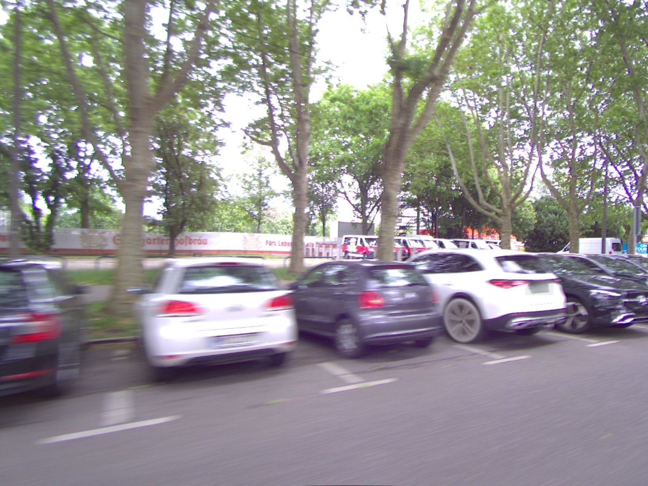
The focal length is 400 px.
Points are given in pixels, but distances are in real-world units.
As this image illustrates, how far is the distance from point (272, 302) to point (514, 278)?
4.05 m

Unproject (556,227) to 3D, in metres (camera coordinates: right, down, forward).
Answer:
(33.34, -2.10, 54.89)

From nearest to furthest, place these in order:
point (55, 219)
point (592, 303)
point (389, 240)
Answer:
point (592, 303) → point (389, 240) → point (55, 219)

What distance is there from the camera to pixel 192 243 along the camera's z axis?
38.7 metres

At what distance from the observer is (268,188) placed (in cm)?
4726

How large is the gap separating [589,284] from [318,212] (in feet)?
146

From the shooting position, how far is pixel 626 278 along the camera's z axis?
24.7 feet

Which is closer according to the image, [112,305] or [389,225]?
[112,305]

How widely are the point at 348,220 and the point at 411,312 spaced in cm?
5107

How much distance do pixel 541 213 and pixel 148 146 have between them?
191 feet

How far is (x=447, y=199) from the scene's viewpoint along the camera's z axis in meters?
48.1

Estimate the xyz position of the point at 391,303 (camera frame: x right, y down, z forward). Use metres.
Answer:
(0.99, 0.84, 5.73)

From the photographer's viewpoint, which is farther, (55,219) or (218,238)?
(218,238)

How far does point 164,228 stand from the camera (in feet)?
124

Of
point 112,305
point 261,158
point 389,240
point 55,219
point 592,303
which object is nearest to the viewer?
point 592,303

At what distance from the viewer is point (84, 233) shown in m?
35.0

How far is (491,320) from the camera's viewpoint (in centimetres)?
643

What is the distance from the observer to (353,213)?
4924 centimetres

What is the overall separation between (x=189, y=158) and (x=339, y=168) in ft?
42.7

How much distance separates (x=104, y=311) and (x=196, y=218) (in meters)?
29.6

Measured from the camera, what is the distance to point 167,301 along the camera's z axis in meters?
4.67

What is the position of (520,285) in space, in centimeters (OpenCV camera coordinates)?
(326, 68, 638)

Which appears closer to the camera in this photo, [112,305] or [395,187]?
[112,305]
